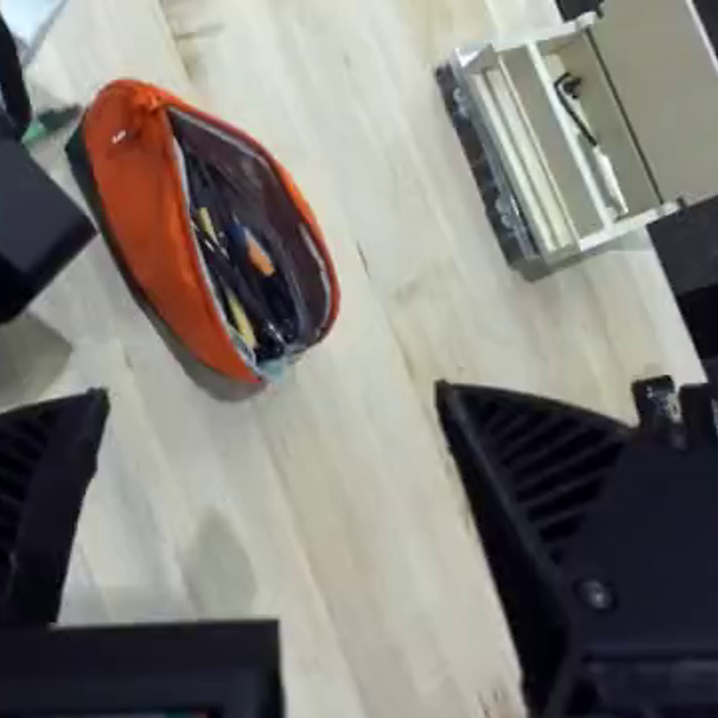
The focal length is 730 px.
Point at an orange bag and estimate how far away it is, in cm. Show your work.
Pixel: (206, 218)
Opposite edges: (106, 89), (302, 350)
Span in the image = √((302 − 106)² + (350 − 89)²) = 326 px
Actual span ≈ 22.0 cm
Distance = focal length × actual span ÷ span in the image = 730 × 22.0 ÷ 326 = 49.3 cm
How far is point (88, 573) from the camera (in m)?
0.48
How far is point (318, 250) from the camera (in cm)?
48.0
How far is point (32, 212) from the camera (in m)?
0.29
